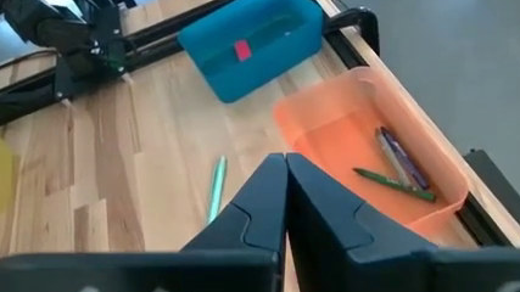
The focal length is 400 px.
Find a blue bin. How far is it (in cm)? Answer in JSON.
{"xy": [269, 22], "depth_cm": 63.9}
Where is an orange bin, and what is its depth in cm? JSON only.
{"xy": [331, 117], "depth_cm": 49.3}
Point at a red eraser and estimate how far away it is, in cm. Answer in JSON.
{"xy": [241, 44], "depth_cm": 62.8}
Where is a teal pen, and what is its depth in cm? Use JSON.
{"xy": [217, 184], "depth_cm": 47.8}
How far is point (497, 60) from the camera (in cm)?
154.9
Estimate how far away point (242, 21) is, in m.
0.619
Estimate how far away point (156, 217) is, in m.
0.473
